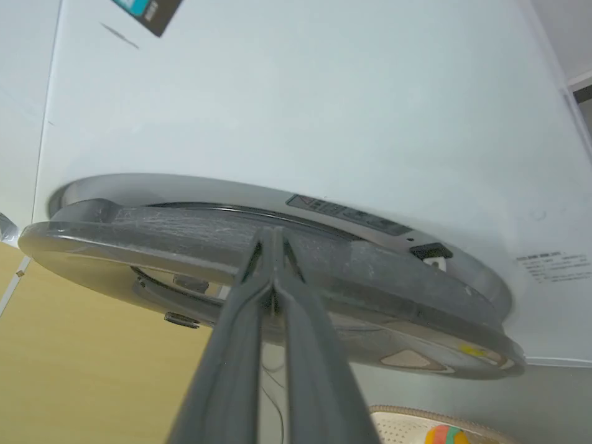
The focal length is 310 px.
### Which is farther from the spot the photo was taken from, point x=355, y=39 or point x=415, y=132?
Looking at point x=355, y=39 and point x=415, y=132, the one further back is point x=415, y=132.

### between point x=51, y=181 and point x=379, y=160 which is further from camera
Between point x=379, y=160 and point x=51, y=181, the one that lies farther from the camera is point x=51, y=181.

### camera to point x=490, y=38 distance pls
The distance from the camera to point x=490, y=38 is 3.5 inches.

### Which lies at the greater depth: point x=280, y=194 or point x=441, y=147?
Between point x=280, y=194 and point x=441, y=147, the greater distance from the camera belongs to point x=280, y=194.

